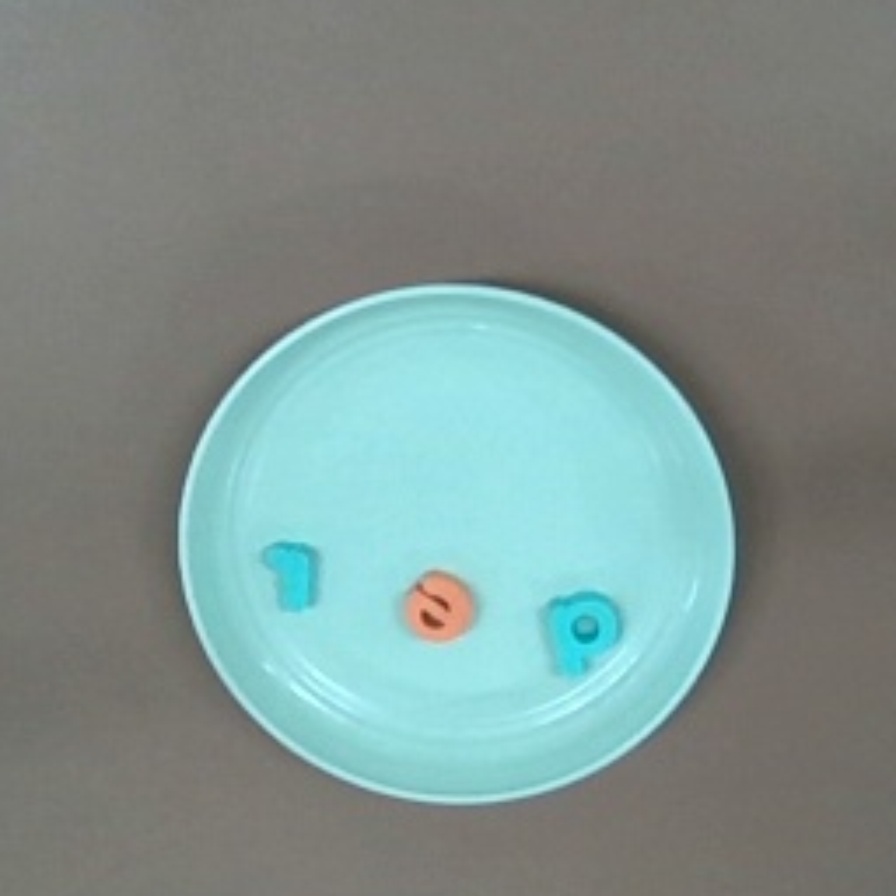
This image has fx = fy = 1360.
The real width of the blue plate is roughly 198 mm.
